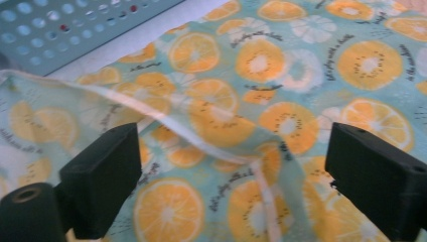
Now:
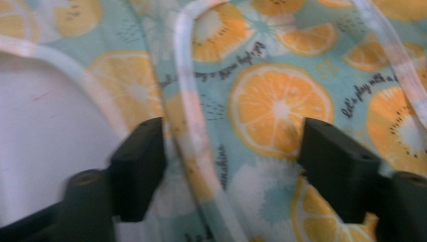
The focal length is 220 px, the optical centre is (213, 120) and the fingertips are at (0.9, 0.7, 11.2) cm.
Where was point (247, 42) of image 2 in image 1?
[147, 165]
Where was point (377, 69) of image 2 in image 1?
[236, 168]
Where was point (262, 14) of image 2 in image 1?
[158, 140]
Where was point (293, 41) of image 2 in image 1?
[178, 158]
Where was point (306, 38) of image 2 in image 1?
[187, 154]
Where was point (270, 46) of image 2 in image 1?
[162, 165]
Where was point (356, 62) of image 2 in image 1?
[220, 166]
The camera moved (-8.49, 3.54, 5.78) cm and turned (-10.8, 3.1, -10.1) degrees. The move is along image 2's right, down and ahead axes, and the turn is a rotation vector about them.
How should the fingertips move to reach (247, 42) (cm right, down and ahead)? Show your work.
Same point in image 1: (147, 165)
Lens distortion: small
With the camera's turn undone = (147, 165) rotated by (10.8, -3.1, 10.1) degrees = (132, 110)
Disparity in x = 132 − 247 = -115 px
Pixels from centre = 132 − 213 = -81 px
Depth = (focal length × move right − pixels from centre × move ahead) ÷ disparity = (220 × (-8.49) − (-81) × 5.78) ÷ (-115) = (-1867.8 − (-468.18)) ÷ (-115) = -1399.62 ÷ (-115) = 12.2 cm
Right of the camera = (x − centre x) × depth ÷ focal length = (247 − 213) × 12.2 ÷ 220 = 1.9 cm
Down from the camera = (y − centre y) × depth ÷ focal length = (42 − 120) × 12.2 ÷ 220 = -4.3 cm
Offset = (right, down, depth) − fingertips = (1.9, -4.3, 12.2) − (0.9, 0.7, 11.2) = (1.0, -5.0, 1.0) cm
Between the fingers? no
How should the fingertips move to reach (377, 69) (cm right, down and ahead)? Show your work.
Same point in image 1: (236, 168)
Lens distortion: small
With the camera's turn undone = (236, 168) rotated by (10.8, -3.1, 10.1) degrees = (219, 128)
Disparity in x = 219 − 377 = -158 px
Pixels from centre = 219 − 213 = 6 px
Depth = (focal length × move right − pixels from centre × move ahead) ÷ disparity = (220 × (-8.49) − 6 × 5.78) ÷ (-158) = (-1867.8 − 34.68) ÷ (-158) = -1902.48 ÷ (-158) = 12.0 cm
Right of the camera ≈ 9.1 cm
Down from the camera ≈ -2.8 cm
Offset = (right, down, depth) − fingertips = (9.1, -2.8, 12.0) − (0.9, 0.7, 11.2) = (8.2, -3.5, 0.8) cm
Between the fingers? no
